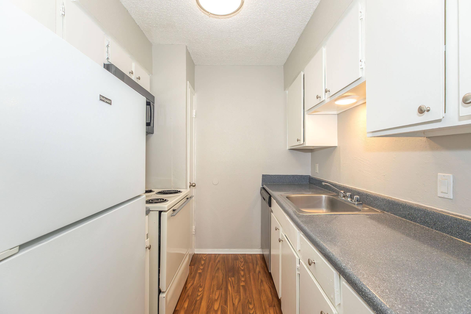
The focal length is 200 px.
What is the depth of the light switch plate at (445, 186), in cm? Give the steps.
Edges: (445, 174), (445, 197)
Actual size ≈ 10.9 cm
Size in the image = 197 − 174 = 23 px
Depth = focal length × actual size ÷ size in the image = 200 × 10.9 ÷ 23 = 94.8 cm
